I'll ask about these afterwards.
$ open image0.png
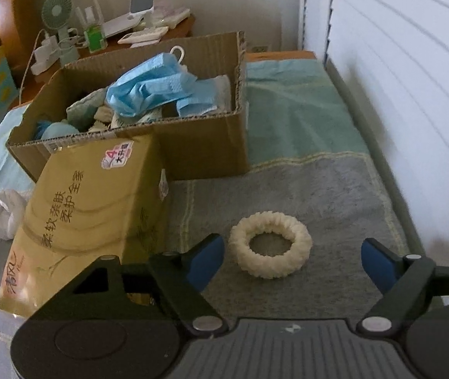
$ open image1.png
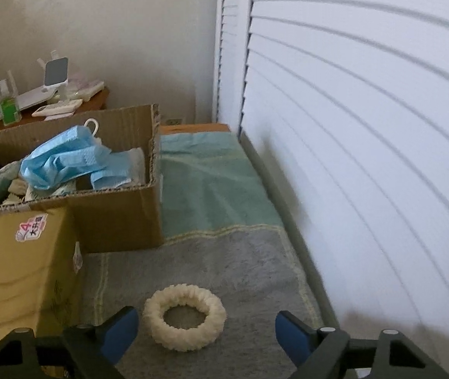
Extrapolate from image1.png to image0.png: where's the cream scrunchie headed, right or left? right
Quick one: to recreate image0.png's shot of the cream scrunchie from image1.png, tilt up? no
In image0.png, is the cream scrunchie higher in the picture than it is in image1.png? yes
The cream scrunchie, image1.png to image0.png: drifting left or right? right
